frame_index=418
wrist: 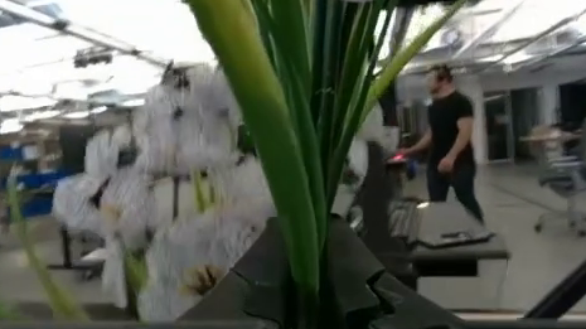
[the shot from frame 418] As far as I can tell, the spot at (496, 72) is 535 cm from the camera.
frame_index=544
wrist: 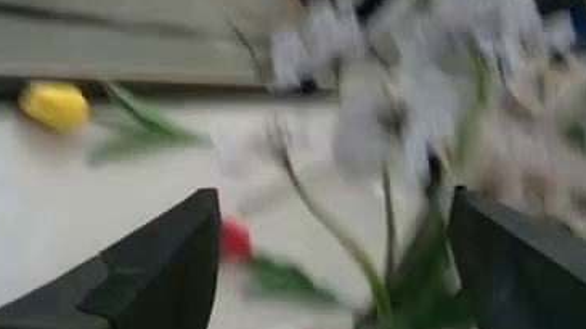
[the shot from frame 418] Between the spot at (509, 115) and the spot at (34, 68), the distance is 589 cm.
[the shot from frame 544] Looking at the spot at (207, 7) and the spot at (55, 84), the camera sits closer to the spot at (55, 84).
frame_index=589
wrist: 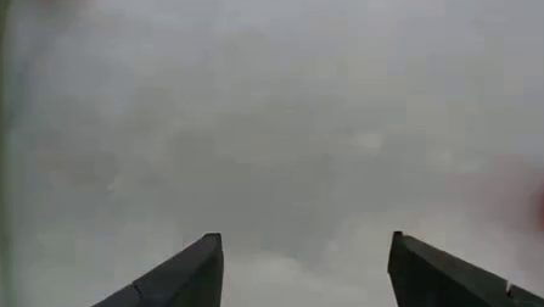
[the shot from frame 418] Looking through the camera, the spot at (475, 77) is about 537 cm away.
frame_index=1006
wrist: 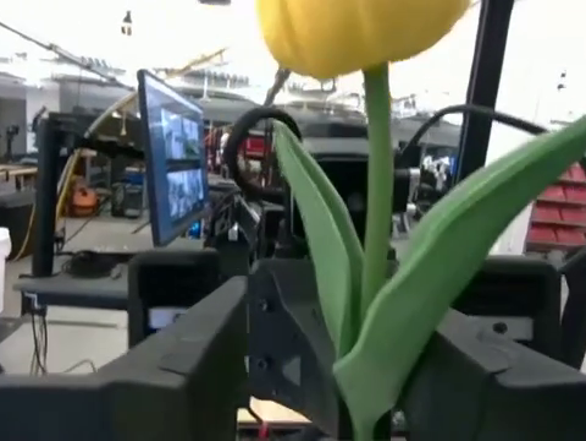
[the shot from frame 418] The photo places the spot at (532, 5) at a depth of 501 cm.
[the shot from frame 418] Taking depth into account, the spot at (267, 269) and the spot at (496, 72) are 598 cm apart.
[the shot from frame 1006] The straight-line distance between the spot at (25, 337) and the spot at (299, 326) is 303 cm.
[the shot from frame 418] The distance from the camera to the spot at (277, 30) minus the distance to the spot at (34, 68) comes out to -452 cm.
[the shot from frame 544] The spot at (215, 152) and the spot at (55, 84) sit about 17 cm from each other.
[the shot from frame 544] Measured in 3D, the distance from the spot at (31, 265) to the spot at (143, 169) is 13 cm.
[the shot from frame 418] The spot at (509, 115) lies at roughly 539 cm from the camera.
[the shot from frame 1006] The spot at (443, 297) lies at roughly 7 cm from the camera.
